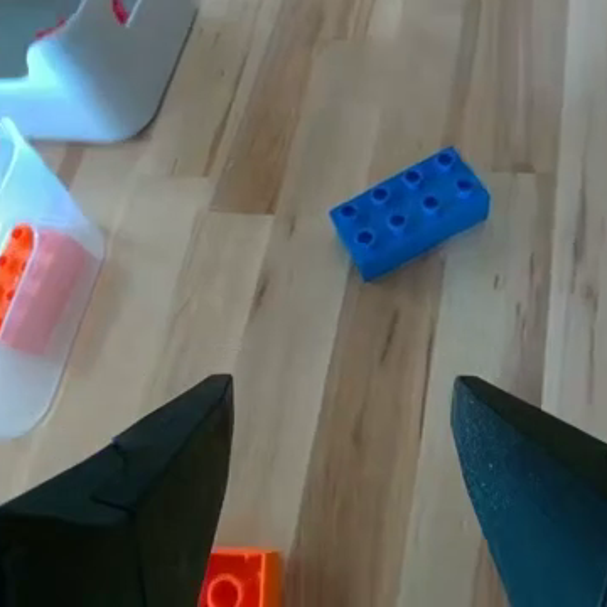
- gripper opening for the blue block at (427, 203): 0.04 metres.
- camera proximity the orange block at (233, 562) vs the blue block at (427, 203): The orange block.
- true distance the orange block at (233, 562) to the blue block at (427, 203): 0.16 metres.
